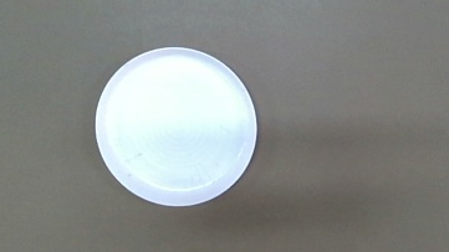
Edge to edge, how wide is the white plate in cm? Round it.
About 18 centimeters, judging by the image.

